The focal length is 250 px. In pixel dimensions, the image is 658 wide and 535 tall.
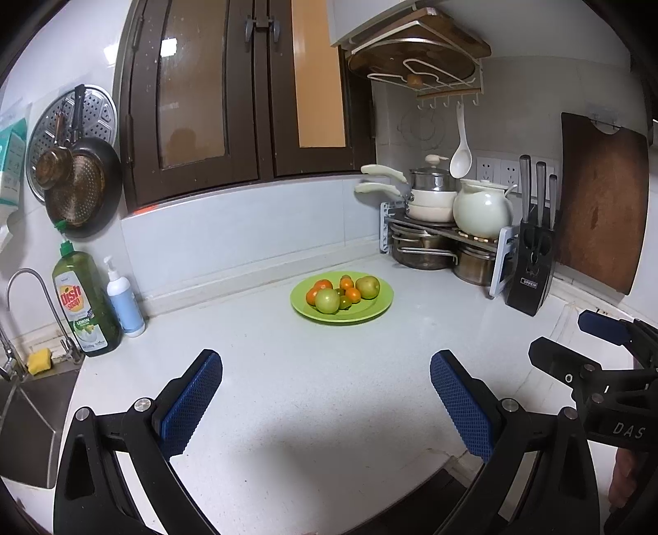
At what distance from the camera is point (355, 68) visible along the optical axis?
46.0cm

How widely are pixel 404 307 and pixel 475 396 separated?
449mm

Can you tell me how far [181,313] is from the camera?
0.523 metres

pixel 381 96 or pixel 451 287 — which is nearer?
pixel 451 287

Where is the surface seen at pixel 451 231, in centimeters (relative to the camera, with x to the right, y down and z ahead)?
(31.0, -11.9, 56.1)

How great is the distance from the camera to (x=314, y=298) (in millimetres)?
502

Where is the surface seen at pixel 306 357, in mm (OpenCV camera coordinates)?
(-31, 124, 389)

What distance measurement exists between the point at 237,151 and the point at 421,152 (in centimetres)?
53.9

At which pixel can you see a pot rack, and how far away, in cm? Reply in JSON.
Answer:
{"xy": [469, 237], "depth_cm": 51.1}

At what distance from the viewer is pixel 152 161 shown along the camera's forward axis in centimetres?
45.5

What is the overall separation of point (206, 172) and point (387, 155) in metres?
0.546

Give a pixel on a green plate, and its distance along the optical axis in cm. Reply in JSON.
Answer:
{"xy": [372, 311], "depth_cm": 47.4}

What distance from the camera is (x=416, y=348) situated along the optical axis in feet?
1.268

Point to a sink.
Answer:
(28,412)

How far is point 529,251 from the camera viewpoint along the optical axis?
38.9cm

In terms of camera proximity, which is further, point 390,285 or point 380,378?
point 390,285

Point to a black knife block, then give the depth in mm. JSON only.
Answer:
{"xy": [532, 264], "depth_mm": 395}

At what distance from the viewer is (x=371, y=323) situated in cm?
46.3

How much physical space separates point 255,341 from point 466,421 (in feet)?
1.331

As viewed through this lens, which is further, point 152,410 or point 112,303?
point 112,303

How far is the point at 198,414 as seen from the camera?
0.081 metres

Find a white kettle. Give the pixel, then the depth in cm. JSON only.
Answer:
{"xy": [483, 212], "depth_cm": 45.8}

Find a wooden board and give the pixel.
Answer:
(600,206)
